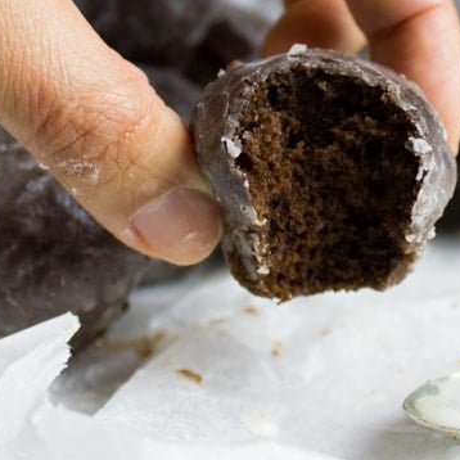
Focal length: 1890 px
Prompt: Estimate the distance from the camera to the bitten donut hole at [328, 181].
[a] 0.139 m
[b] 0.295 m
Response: [b] 0.295 m

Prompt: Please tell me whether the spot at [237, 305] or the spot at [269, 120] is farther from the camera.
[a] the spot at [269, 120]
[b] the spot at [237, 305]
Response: [b] the spot at [237, 305]

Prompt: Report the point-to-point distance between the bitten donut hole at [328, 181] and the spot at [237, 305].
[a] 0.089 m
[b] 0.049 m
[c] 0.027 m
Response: [b] 0.049 m

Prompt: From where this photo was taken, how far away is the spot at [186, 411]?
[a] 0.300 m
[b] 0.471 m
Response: [a] 0.300 m

